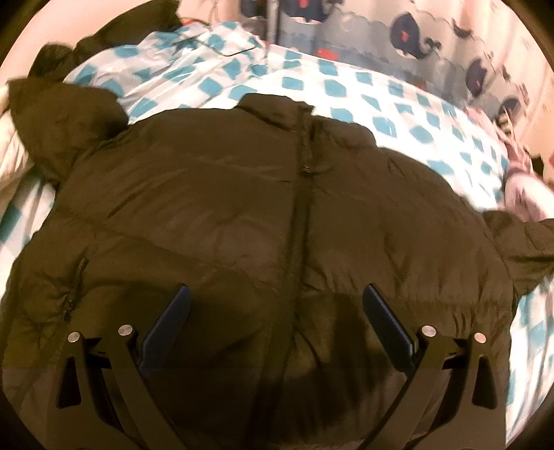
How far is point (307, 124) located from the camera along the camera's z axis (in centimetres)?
30.7

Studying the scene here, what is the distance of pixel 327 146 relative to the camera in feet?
0.952

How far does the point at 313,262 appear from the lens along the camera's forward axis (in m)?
0.160

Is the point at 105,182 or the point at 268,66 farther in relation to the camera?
the point at 268,66

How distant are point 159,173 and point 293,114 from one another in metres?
0.226

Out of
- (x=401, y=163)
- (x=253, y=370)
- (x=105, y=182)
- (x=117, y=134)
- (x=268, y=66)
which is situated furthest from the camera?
(x=268, y=66)

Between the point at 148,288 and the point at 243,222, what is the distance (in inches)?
3.59

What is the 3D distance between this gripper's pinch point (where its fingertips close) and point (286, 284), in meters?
0.021

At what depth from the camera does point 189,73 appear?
14.00 inches

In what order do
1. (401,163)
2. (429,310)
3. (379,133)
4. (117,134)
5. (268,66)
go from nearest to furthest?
(429,310)
(117,134)
(401,163)
(379,133)
(268,66)

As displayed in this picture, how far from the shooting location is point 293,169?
23.8cm

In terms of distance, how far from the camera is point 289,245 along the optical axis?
16.9cm

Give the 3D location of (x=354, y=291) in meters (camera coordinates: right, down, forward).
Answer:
(0.058, 0.048, 0.144)

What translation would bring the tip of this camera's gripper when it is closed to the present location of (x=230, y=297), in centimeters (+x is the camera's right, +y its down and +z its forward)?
(-2.8, 1.1, 0.3)

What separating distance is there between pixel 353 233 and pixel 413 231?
77mm

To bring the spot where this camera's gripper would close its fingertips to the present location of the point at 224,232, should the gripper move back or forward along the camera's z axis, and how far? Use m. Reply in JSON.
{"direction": "forward", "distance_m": 0.033}

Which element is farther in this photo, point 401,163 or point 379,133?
point 379,133

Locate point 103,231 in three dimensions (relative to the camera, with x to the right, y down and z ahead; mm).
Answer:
(-145, 4, 139)

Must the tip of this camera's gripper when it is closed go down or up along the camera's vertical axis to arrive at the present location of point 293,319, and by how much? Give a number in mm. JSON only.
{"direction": "down", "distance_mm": 26}

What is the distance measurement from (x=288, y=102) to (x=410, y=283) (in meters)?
0.313

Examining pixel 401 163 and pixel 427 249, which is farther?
pixel 401 163

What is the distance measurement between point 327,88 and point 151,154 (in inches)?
18.62

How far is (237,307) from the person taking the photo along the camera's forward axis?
0.425 ft

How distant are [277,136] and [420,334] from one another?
0.920 ft

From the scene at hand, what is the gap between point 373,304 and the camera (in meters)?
0.097

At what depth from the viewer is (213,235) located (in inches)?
6.30

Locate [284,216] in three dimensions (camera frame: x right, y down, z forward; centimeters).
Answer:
(0.9, -0.9, 18.9)
